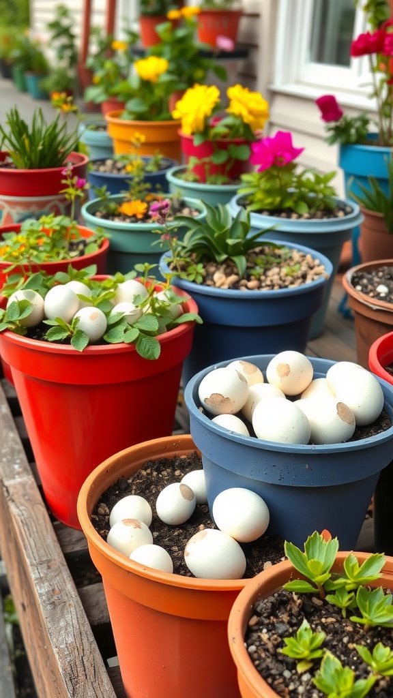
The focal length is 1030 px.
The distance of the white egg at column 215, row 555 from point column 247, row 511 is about 5.1 centimeters.
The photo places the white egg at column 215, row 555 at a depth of 94.7 centimeters.
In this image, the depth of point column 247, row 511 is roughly 95.9 centimeters.
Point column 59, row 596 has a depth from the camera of 108.2 centimeters.
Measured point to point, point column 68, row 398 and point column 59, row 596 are 21.1 centimeters apart.
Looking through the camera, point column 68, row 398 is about 112.5 centimeters away.
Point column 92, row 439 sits 114.2 centimeters from the camera.
